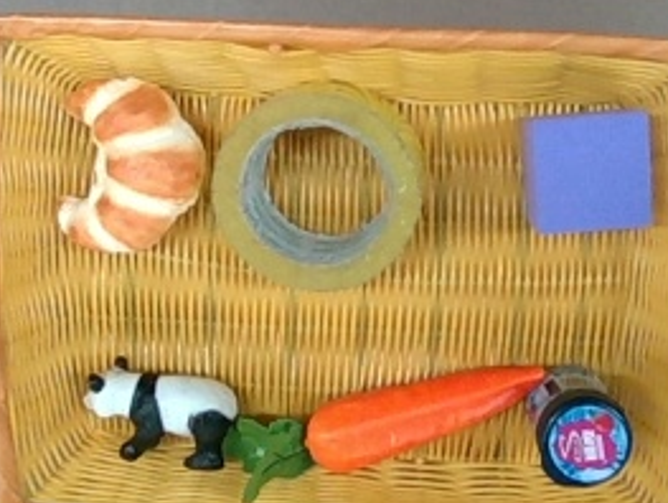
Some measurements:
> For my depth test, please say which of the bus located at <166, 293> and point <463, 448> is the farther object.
No bus in this image.
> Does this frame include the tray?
Yes.
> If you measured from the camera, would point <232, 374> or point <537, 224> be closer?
point <537, 224>
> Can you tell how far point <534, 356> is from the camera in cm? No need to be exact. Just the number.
58
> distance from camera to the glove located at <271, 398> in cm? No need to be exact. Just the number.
Can't see any glove.
